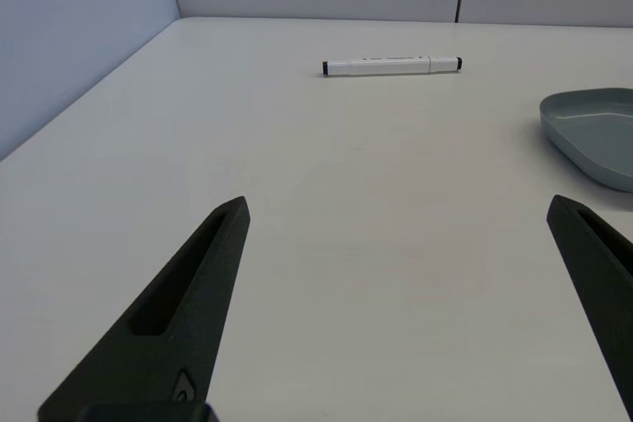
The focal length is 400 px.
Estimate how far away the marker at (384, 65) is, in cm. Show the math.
Actual size ≈ 15.1 cm
Endpoints: (322, 67), (461, 63)
Size in pixels = √((461 - 322)² + (67 - 63)²) = 139 px
Distance = focal length · actual size / size in pixels = 400 · 15.1 / 139 = 43.5 cm
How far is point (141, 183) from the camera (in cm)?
28.4
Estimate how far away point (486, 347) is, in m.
0.193
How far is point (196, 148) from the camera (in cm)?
32.0
